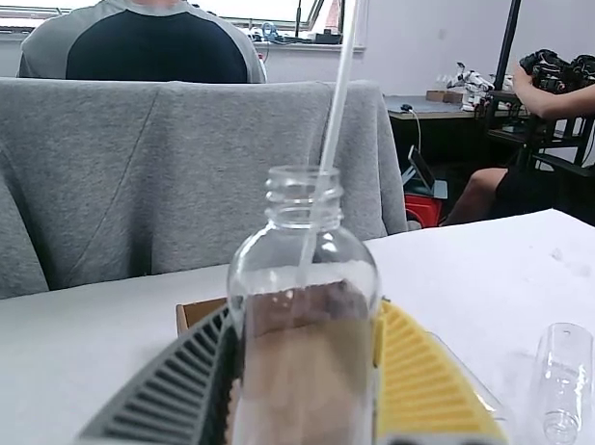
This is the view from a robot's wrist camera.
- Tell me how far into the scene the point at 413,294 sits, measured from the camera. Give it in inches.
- roughly 18.1 in
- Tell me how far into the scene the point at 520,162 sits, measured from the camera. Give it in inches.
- roughly 62.5 in
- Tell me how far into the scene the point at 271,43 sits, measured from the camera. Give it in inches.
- roughly 85.6 in
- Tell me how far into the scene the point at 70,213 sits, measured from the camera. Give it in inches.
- roughly 18.7 in
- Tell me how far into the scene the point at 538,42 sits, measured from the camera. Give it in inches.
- roughly 103.4 in
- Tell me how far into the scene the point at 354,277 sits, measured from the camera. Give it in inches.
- roughly 4.3 in
